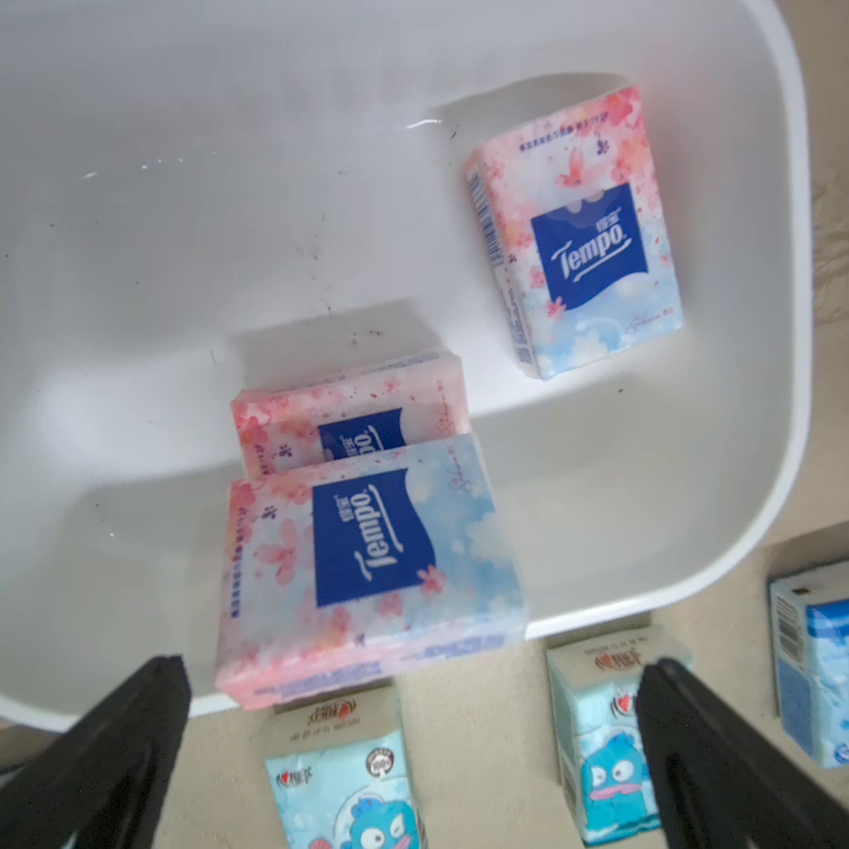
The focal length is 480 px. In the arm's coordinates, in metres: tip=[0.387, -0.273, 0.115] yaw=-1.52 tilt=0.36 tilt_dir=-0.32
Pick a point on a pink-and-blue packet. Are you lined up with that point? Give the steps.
Pink-and-blue packet: pixel (370, 579)
Going straight down, the gripper lands at: (408, 631)
Gap right in the image ≈ -0.009 m
Gap up in the image ≈ 0.009 m
Image right, in the arm's axes = (cos(yaw), sin(yaw)) = (cos(-1.52), sin(-1.52)) = (0.051, -0.999)
Image up, in the arm's axes = (-sin(yaw), cos(yaw)) = (0.999, 0.051)
Move = gap right × image right + gap up × image up = -0.009 × (0.051, -0.999) + 0.009 × (0.999, 0.051) = (0.009, 0.009) m
Target = tip + move = (0.387, -0.273) + (0.009, 0.009) = (0.396, -0.264) m
Length of the move = √(0.009² + 0.009²) = 0.013 m
Lined up (within 0.02 m)? 0.013 < 0.02, so yes
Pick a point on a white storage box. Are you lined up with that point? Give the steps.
White storage box: pixel (101, 214)
Going straight down, the gripper lands at: (408, 631)
Gap right in the image ≈ -0.092 m
Gap up in the image ≈ 0.102 m
Image right, in the arm's axes = (cos(yaw), sin(yaw)) = (cos(-1.52), sin(-1.52)) = (0.051, -0.999)
Image up, in the arm's axes = (-sin(yaw), cos(yaw)) = (0.999, 0.051)
Move = gap right × image right + gap up × image up = -0.092 × (0.051, -0.999) + 0.102 × (0.999, 0.051) = (0.097, 0.097) m
Target = tip + move = (0.387, -0.273) + (0.097, 0.097) = (0.484, -0.176) m
Length of the move = √(0.097² + 0.097²) = 0.137 m
Lined up (within 0.02 m)? 0.137 ≥ 0.02, so no
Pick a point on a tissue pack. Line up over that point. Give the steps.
Tissue pack: pixel (846, 611)
Going straight down, the gripper lands at: (408, 631)
Gap right in the image ≈ 0.185 m
Gap up in the image ≈ -0.038 m (measured parallel to the ground, though from here the point appears above the landing spot)
Image right, in the arm's axes = (cos(yaw), sin(yaw)) = (cos(-1.52), sin(-1.52)) = (0.051, -0.999)
Image up, in the arm's axes = (-sin(yaw), cos(yaw)) = (0.999, 0.051)
Move = gap right × image right + gap up × image up = 0.185 × (0.051, -0.999) + (-0.038) × (0.999, 0.051) = (-0.029, -0.187) m
Target = tip + move = (0.387, -0.273) + (-0.029, -0.187) = (0.358, -0.460) m
Length of the move = √((-0.029)² + (-0.187)²) = 0.189 m
Lined up to begin with (within 0.02 m)? 0.189 ≥ 0.02, so no
